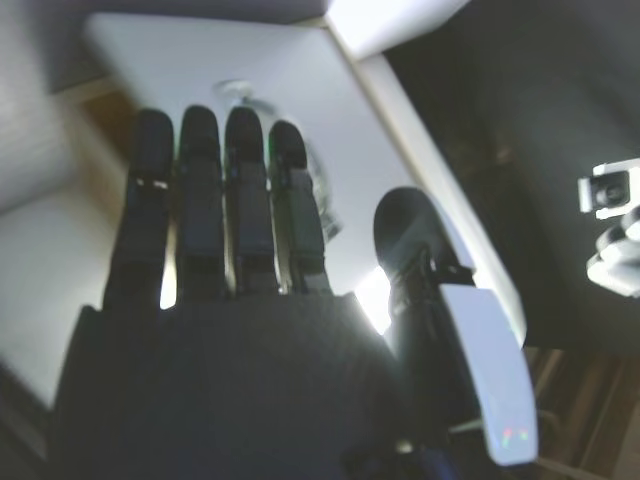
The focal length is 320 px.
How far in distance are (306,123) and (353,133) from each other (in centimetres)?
6.2

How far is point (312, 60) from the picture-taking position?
1.133 feet

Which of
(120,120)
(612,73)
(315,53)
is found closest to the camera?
(120,120)

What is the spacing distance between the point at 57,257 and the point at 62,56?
0.838ft

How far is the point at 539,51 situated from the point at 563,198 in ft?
0.968

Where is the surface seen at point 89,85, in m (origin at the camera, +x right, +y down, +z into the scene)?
(-0.185, -0.138, 0.242)

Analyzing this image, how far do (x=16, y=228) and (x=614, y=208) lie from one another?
633 mm

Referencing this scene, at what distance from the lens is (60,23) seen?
0.180 metres

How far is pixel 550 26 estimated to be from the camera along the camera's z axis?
551 mm

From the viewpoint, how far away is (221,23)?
271mm

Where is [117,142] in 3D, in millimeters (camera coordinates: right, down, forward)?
(-165, -93, 251)

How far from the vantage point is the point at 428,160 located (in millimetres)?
678

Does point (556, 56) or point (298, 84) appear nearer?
point (298, 84)

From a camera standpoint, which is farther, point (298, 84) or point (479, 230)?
point (479, 230)

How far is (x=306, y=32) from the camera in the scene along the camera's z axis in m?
0.348

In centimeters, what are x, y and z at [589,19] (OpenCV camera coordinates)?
(46.3, -41.2, 50.9)

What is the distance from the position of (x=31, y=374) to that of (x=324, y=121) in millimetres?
429

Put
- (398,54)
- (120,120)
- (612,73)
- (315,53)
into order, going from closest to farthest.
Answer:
(120,120) < (315,53) < (612,73) < (398,54)

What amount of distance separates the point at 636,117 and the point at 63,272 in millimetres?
908

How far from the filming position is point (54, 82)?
0.724ft

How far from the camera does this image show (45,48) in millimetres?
190

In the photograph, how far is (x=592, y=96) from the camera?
0.547m

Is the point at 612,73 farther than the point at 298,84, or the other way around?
the point at 612,73
